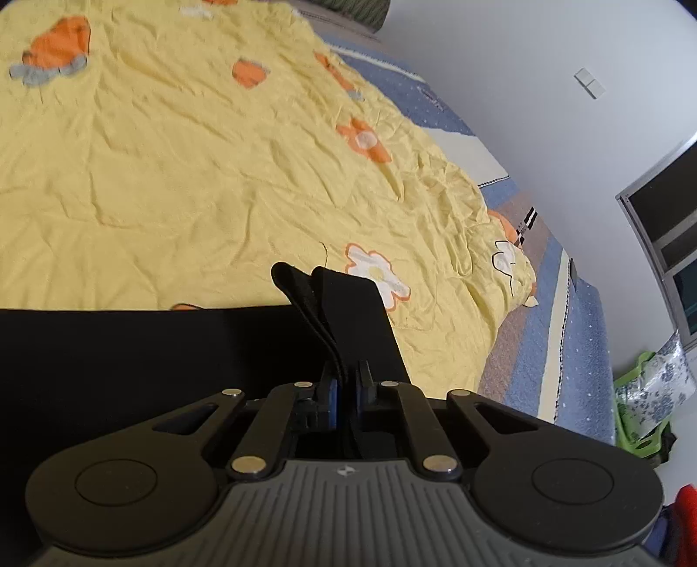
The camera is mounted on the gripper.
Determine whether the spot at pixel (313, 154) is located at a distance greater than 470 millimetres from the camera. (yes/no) no
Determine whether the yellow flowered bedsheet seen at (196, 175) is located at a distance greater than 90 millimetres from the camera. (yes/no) yes
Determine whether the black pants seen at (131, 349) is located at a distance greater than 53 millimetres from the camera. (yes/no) yes
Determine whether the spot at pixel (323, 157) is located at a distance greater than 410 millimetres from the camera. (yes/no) no
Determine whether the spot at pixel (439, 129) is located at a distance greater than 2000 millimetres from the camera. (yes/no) no
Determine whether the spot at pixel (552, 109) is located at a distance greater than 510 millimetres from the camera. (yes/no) yes
